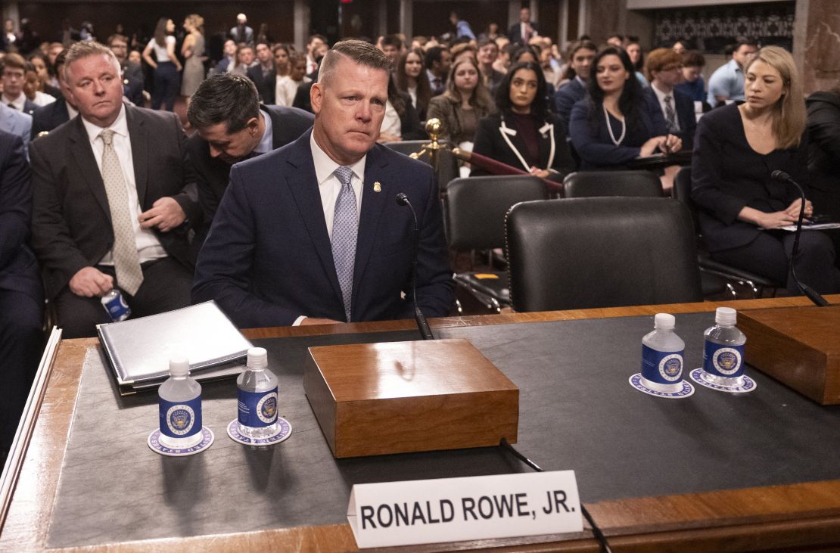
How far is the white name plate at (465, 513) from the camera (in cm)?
101.3
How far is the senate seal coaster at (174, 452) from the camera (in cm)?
122.1
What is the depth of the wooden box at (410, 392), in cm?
121.0
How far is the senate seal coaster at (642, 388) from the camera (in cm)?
146.3
